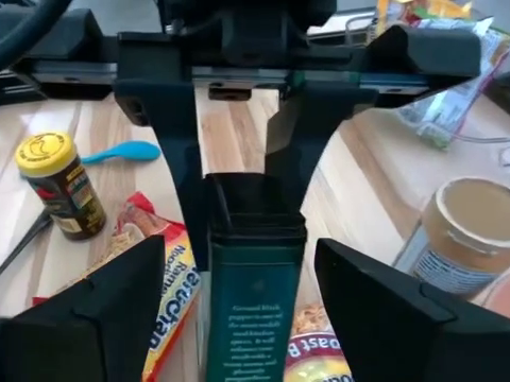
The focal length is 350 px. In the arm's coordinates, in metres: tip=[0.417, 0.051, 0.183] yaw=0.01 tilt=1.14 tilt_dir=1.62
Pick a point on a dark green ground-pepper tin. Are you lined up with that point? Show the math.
Dark green ground-pepper tin: at (253, 309)
Going straight down, the gripper lands at: (243, 250)
Offset right in the picture ≈ 0.003 m
Offset up in the picture ≈ -0.012 m
Picture right, in the arm's axes = (cos(yaw), sin(yaw)) = (cos(0.01), sin(0.01)) = (1.000, 0.010)
Picture up, in the arm's axes = (-sin(yaw), cos(yaw)) = (-0.010, 1.000)
Move = offset right × picture right + offset up × picture up = 0.003 × (1.000, 0.010) + (-0.012) × (-0.010, 1.000) = (0.003, -0.012) m
New position = tip + move = (0.417, 0.051) + (0.003, -0.012) = (0.420, 0.039) m
Distance to move = √(0.003² + (-0.012)²) = 0.012 m
Lined up (within 0.02 m)? 0.012 < 0.02, so yes
